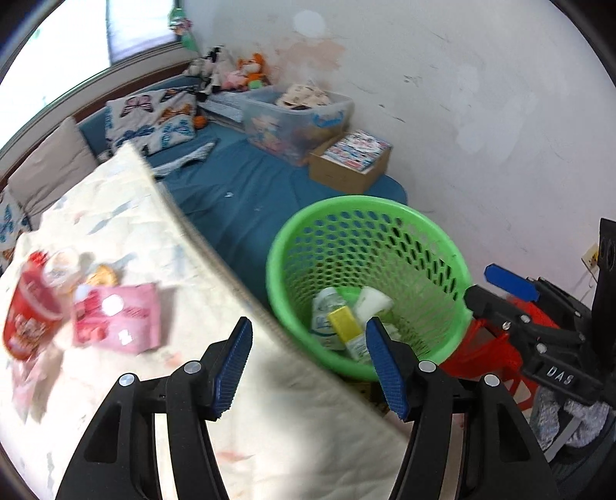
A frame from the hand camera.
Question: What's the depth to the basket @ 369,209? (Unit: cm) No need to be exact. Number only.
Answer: 36

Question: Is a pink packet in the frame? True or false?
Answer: true

